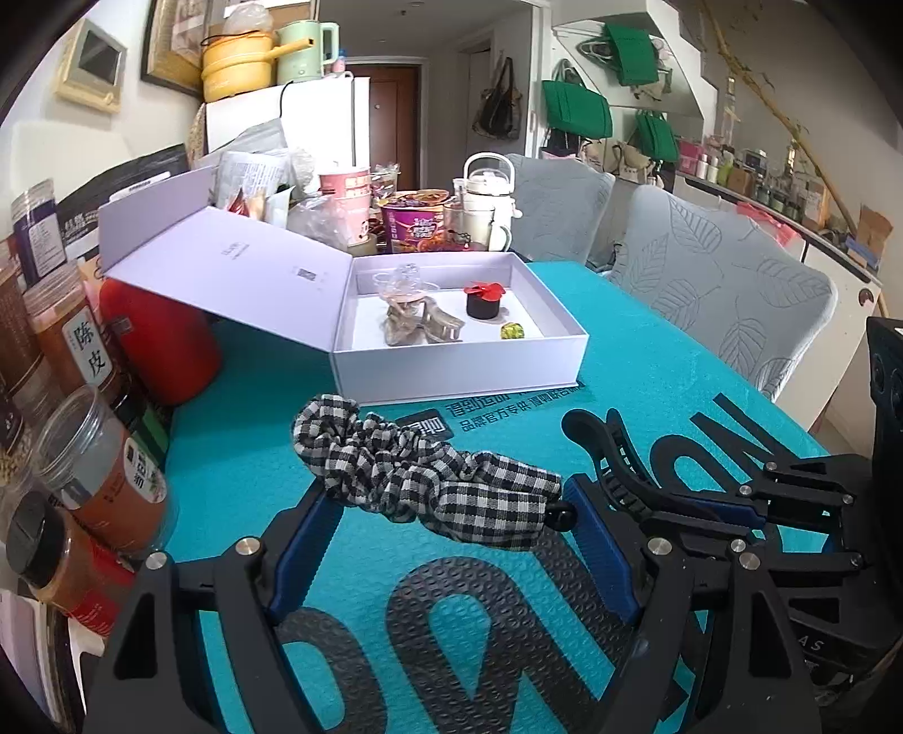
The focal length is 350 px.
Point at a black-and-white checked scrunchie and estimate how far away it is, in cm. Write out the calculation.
Position in the image: (374, 464)
Edge pixels: (404, 522), (433, 440)
Span in the image = sqrt((433 - 404)^2 + (522 - 440)^2) = 87 px
Actual span: about 2.7 cm
Distance from the camera = focal length * actual span / span in the image = 350 * 2.7 / 87 = 10.9 cm
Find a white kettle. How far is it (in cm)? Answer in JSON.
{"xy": [487, 187], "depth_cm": 54.9}
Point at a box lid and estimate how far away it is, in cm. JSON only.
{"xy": [277, 281], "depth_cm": 28.3}
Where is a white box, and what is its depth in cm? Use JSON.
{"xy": [240, 269], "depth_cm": 26.5}
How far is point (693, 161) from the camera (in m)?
1.12
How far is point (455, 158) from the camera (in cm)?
282.9
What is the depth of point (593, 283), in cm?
50.3
